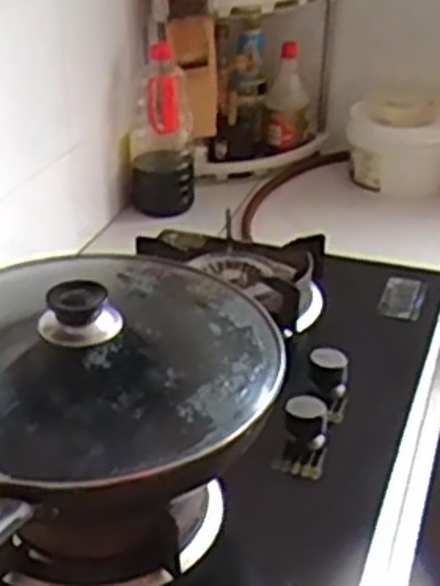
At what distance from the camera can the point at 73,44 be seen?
125.8 centimetres

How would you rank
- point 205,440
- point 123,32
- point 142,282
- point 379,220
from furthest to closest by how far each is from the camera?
point 379,220 → point 123,32 → point 142,282 → point 205,440

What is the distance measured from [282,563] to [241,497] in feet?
0.25

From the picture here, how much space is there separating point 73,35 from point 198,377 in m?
0.75

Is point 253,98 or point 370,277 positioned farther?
point 253,98

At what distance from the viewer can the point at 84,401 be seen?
2.068 feet

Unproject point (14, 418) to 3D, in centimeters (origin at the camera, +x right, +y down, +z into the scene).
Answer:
(-14.6, 8.9, 62.5)

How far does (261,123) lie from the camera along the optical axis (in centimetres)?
165.2

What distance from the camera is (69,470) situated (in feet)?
1.96

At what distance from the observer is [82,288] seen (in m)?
0.71

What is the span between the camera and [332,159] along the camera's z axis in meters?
1.69

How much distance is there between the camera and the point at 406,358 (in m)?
1.02

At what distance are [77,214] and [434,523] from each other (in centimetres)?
67.7

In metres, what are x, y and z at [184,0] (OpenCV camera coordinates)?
(-0.056, -0.455, 1.392)

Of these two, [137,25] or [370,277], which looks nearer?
[370,277]

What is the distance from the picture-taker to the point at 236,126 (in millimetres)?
1642

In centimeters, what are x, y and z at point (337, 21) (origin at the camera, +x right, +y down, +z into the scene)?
(20.8, -48.6, 162.1)

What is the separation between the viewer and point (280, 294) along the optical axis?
1.02 metres

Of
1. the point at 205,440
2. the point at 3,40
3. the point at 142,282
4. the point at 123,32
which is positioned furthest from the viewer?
the point at 123,32

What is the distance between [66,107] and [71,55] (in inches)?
2.86

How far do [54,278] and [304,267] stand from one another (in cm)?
39.4

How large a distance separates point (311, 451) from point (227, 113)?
2.948ft

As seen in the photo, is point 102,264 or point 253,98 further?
point 253,98
